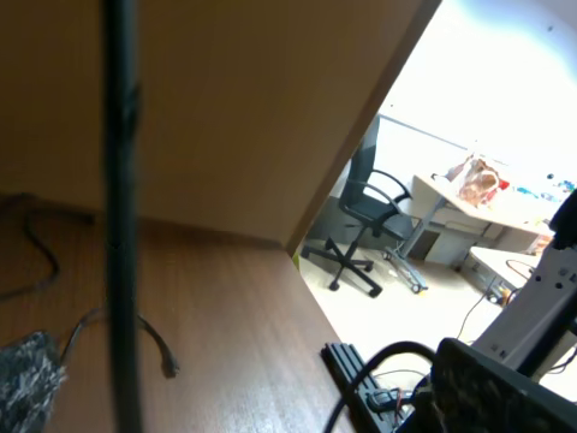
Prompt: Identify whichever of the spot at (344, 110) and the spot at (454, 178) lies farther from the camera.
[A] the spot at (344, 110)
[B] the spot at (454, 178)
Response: B

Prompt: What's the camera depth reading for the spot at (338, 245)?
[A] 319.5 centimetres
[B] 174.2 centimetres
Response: A

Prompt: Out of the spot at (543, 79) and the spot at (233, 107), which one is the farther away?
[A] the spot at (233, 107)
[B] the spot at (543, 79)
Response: B

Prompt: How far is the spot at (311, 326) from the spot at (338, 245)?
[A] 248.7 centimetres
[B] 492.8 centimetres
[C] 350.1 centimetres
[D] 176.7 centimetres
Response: A

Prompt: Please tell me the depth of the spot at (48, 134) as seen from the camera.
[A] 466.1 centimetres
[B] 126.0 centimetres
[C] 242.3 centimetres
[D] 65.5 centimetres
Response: D

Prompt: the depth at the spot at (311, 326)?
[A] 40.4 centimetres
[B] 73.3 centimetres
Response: B

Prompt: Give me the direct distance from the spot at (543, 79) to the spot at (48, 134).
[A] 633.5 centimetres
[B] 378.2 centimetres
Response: B

